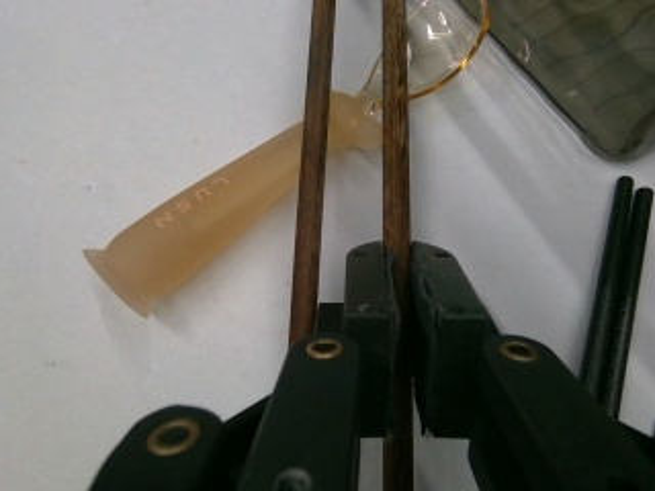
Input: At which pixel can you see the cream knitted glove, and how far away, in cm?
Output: no cream knitted glove in this image
